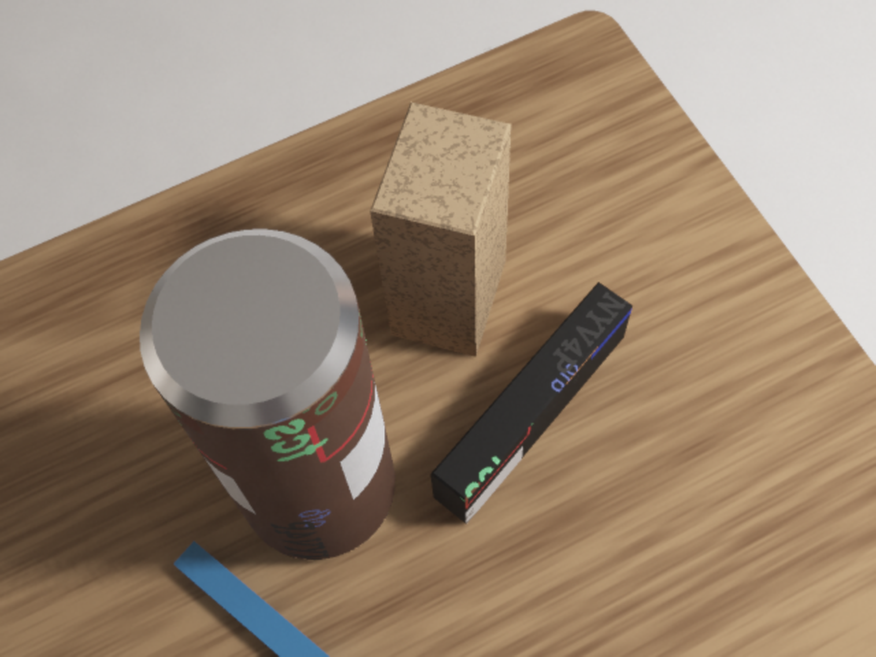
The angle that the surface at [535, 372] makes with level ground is 0 deg.
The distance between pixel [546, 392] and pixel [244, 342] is 14 centimetres.
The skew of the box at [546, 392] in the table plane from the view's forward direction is 44 deg.
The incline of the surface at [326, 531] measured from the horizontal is 90 deg.
